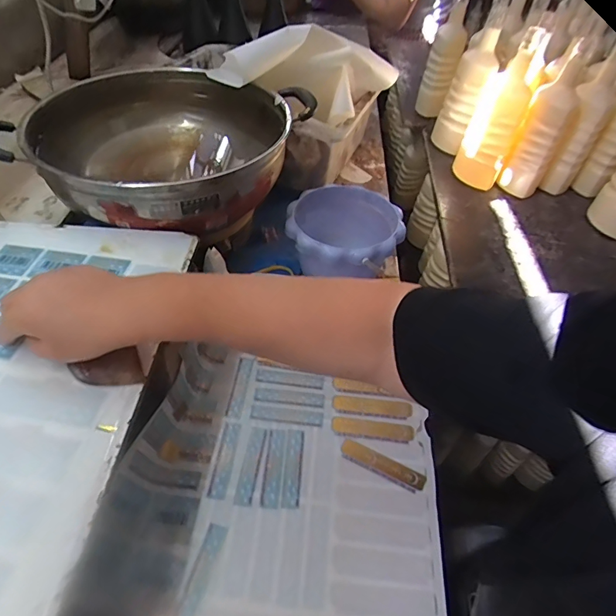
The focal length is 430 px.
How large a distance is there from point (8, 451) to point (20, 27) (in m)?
1.17

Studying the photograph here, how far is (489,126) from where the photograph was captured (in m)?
0.74

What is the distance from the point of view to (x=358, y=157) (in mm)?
896

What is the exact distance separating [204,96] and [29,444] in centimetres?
54.0

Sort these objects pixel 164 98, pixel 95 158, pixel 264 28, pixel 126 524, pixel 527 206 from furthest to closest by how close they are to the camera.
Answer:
pixel 264 28
pixel 527 206
pixel 164 98
pixel 95 158
pixel 126 524

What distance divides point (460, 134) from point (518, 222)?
0.20m

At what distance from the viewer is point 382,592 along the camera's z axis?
386 mm

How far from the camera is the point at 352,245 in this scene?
629 mm

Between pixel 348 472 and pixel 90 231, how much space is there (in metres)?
0.40

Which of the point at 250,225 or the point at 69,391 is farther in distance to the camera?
the point at 250,225

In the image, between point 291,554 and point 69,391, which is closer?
point 69,391

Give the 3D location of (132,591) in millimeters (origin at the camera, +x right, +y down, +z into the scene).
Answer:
(-152, 244, 368)

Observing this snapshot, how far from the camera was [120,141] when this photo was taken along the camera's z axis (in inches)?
23.91

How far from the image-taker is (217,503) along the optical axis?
42.8 centimetres

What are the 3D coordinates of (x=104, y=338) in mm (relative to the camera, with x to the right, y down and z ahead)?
(-155, 23, 326)

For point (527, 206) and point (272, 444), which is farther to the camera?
point (527, 206)

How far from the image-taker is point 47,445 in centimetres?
33.5

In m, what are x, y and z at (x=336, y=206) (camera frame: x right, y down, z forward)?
(0.042, -0.150, 0.632)

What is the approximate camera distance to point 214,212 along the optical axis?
506 mm

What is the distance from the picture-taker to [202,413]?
19.44 inches

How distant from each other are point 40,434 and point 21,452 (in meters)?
0.02

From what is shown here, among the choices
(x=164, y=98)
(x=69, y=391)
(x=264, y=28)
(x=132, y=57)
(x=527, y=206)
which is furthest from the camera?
(x=132, y=57)

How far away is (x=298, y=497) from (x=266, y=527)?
0.04 metres
